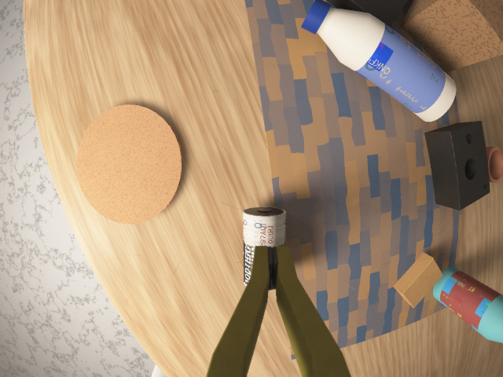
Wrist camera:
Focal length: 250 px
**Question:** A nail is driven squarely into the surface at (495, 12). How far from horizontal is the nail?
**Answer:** About 90 deg

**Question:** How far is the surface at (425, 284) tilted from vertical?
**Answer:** About 90 deg

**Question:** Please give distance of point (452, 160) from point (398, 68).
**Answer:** About 100mm

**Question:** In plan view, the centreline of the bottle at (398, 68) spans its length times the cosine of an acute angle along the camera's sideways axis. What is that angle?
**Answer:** About 26 deg

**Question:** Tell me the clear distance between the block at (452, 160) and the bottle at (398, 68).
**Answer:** About 17mm

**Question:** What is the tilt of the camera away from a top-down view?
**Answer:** About 8 deg

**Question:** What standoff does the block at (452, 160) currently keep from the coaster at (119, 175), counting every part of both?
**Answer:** About 233mm

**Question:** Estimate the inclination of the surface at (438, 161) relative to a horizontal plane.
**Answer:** About 90 deg

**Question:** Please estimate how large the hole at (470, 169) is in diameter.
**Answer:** About 21mm

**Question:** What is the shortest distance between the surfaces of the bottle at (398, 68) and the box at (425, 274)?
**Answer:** About 137mm

